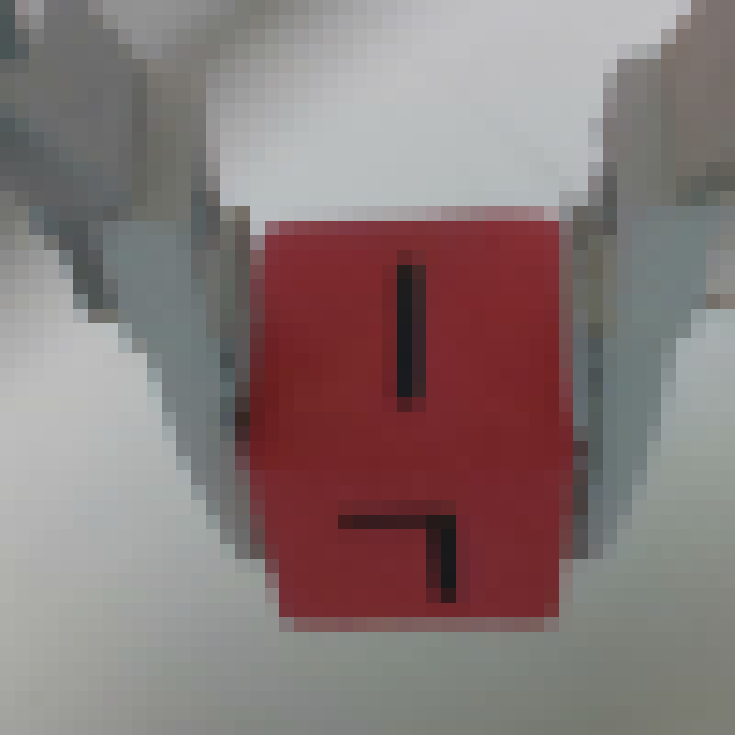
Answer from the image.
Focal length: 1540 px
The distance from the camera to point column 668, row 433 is 35.6 cm.
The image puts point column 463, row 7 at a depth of 38.5 cm.
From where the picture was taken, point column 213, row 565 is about 35.1 cm away.
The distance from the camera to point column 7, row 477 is 36.0 cm.
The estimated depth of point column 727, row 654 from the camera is 33.7 cm.
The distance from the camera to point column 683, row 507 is 35.0 cm.
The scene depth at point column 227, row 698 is 34.2 cm.
